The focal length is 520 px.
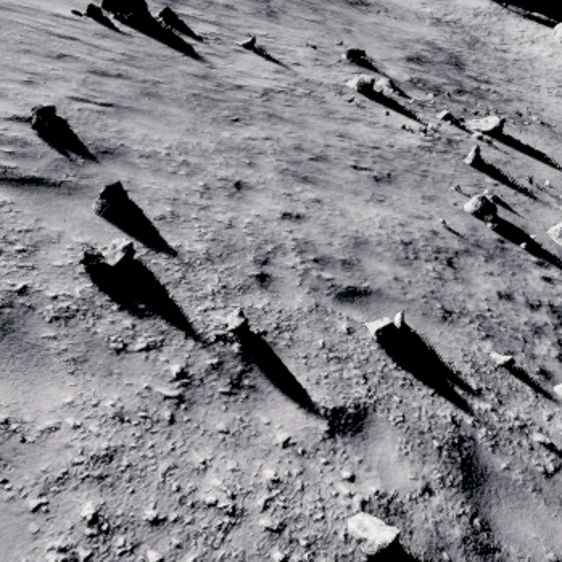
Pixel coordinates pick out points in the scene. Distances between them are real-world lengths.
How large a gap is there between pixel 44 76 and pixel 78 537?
28.3 feet

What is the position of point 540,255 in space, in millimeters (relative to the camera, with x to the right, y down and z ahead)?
(6241, -720, 12712)

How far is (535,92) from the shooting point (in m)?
43.9

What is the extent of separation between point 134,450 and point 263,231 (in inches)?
167

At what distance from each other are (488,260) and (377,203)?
250cm

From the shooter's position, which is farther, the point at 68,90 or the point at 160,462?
the point at 68,90

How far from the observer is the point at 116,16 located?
56.3 feet

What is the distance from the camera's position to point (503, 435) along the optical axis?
5.53 m

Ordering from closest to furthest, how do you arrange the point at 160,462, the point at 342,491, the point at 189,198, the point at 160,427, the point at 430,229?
the point at 160,462, the point at 160,427, the point at 342,491, the point at 189,198, the point at 430,229

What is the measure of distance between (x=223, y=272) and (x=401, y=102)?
798 inches

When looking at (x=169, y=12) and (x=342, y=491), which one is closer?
(x=342, y=491)

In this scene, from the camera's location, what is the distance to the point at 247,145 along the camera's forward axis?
10371mm

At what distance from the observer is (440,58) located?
4254cm

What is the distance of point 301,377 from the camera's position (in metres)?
4.82

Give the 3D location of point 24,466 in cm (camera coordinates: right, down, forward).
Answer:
(-143, 100, 301)

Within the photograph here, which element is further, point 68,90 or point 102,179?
point 68,90

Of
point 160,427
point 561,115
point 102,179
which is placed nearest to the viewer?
point 160,427

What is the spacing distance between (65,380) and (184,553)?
1.34 m

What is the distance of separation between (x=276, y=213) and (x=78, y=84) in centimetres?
489

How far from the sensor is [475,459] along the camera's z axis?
4.98 m

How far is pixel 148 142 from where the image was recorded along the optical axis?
8.21 metres

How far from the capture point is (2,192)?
16.9 feet

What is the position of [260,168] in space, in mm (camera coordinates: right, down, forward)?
(-406, -2181, 9547)
